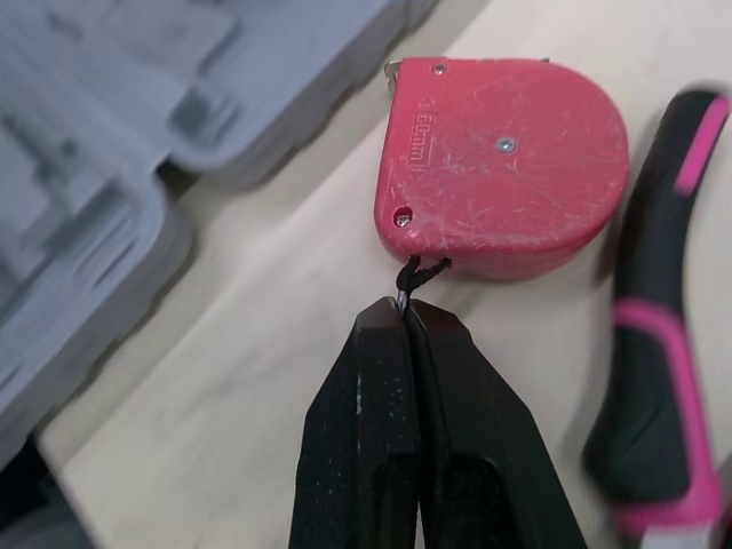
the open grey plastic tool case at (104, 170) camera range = 133 mm
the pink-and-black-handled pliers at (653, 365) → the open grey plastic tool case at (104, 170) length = 152 mm
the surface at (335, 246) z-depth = 128 mm
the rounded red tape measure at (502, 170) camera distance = 101 mm
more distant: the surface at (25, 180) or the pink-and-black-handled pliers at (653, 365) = the surface at (25, 180)
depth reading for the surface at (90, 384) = 133 mm
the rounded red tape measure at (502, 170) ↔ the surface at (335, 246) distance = 50 mm
